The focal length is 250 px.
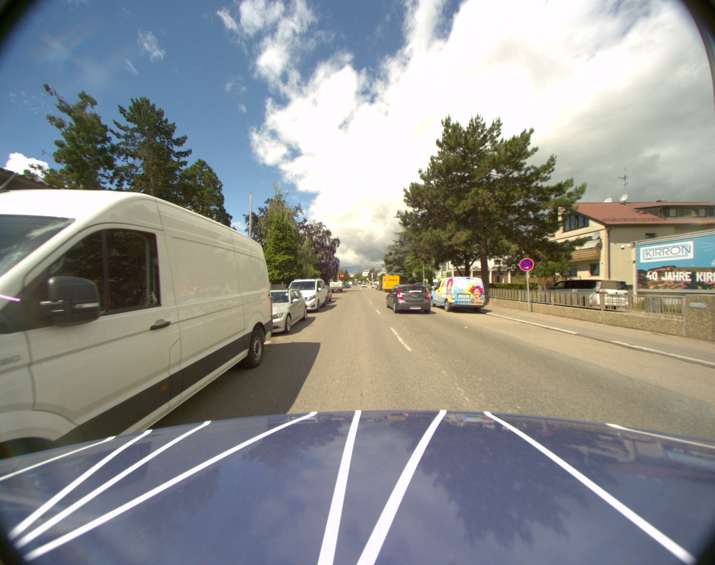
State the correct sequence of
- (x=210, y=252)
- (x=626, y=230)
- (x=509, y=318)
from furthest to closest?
1. (x=626, y=230)
2. (x=509, y=318)
3. (x=210, y=252)

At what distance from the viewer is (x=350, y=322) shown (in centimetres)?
1042

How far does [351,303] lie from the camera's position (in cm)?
1969

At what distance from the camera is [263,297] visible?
550 centimetres

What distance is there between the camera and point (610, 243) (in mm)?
22894

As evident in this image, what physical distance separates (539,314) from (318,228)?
40433 millimetres

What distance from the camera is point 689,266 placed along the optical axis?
577 inches

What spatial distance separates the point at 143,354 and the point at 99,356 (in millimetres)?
390

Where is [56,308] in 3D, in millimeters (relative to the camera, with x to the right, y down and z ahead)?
(-1902, 143, 1576)

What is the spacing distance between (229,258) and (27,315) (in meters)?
2.70

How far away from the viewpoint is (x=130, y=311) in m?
2.24

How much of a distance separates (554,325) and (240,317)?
10643 mm

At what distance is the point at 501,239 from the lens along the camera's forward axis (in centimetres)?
1502

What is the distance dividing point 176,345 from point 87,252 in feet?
3.87

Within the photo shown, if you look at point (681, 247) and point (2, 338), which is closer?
point (2, 338)

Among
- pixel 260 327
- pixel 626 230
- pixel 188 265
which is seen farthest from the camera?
pixel 626 230

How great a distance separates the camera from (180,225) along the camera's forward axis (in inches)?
119

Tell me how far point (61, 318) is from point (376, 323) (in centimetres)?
905

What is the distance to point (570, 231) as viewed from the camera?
26649 mm

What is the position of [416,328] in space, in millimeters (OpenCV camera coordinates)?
(2051, 1514, 8884)

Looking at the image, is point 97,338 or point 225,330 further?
point 225,330

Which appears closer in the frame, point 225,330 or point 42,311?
point 42,311

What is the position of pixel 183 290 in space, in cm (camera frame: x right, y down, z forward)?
(-199, 6, 285)
